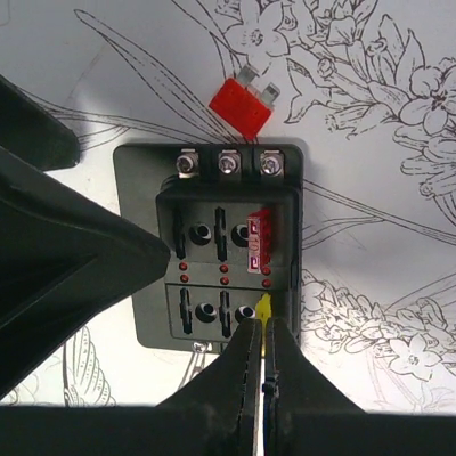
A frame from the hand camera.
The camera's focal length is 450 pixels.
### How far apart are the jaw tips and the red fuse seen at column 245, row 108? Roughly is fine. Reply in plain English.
roughly 8 centimeters

